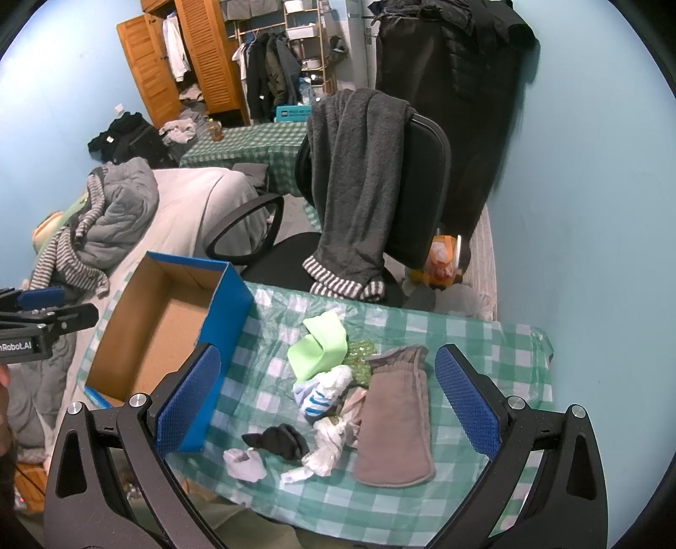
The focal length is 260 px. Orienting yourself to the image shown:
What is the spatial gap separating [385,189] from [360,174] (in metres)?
0.076

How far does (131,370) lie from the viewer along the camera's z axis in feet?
1.295

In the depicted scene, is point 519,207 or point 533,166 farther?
point 519,207

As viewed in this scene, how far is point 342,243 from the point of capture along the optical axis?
0.744m

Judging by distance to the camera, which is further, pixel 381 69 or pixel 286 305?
pixel 381 69

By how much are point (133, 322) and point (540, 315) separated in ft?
2.796

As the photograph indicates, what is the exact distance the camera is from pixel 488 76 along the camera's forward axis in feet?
1.726

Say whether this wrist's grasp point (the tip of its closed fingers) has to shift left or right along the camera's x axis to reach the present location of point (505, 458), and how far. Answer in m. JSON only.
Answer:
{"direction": "right", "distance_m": 0.045}

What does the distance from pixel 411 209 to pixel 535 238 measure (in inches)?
13.48

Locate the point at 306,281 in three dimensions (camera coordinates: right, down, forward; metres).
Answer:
(-0.060, 0.025, 0.755)

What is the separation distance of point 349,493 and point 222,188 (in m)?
1.289

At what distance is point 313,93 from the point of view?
67.45 inches

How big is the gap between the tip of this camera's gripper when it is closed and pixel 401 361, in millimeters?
235

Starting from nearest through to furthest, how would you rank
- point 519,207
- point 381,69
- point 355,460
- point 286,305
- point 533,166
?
point 355,460, point 286,305, point 533,166, point 519,207, point 381,69

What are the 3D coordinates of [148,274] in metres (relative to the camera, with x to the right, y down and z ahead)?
(-0.366, 0.003, 0.443)

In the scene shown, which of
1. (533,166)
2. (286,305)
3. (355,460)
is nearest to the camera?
(355,460)

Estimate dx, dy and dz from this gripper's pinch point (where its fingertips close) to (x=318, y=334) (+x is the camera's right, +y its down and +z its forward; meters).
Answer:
(-0.014, 0.056, 0.257)

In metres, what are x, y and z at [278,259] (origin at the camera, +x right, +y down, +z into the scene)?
(-0.153, -0.042, 0.813)

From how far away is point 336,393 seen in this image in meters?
0.332

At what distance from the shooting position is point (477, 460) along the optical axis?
0.263 meters

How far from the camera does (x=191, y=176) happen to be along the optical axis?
126.5cm

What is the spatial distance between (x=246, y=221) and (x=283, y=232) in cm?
27.5

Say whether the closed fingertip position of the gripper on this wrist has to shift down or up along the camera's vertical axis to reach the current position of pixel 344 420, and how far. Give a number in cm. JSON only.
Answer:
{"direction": "down", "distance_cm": 16.2}

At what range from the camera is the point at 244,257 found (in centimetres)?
81.9

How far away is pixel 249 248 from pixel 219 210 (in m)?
0.318

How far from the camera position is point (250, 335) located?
17.12 inches

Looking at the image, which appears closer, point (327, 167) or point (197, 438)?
point (197, 438)
